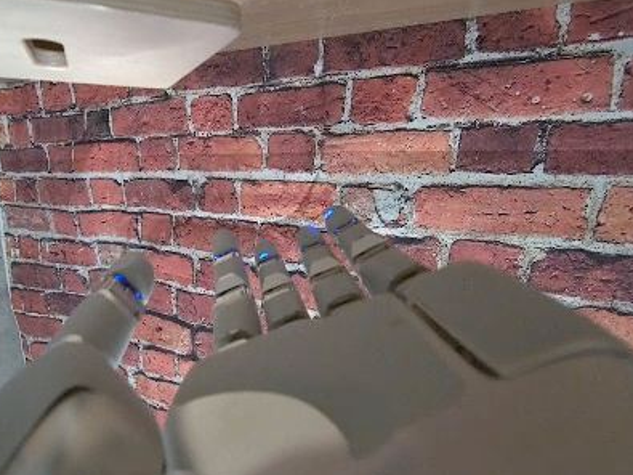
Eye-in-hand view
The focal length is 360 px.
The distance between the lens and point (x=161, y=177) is 66.0 cm.
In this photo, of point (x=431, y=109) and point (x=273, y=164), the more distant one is point (x=273, y=164).
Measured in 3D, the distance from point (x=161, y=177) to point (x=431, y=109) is 48.3 cm.
